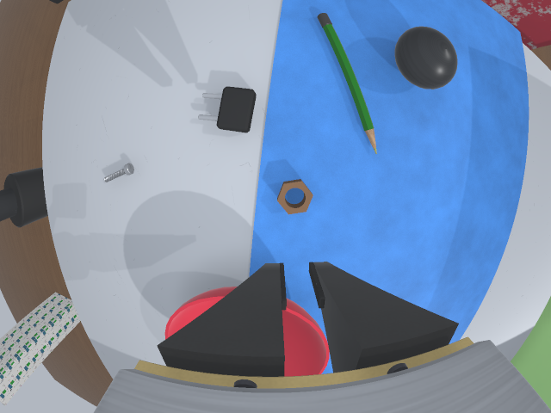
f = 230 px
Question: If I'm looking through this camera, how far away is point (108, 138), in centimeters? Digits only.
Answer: 18.9

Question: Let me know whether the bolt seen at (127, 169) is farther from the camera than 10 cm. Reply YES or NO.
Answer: YES.

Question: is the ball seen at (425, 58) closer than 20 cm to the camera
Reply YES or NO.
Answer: YES.

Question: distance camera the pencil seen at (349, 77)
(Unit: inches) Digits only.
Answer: 6.4

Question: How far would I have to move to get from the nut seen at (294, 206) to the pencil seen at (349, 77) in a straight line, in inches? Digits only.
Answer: 4.7

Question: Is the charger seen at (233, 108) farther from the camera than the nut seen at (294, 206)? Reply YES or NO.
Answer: NO.

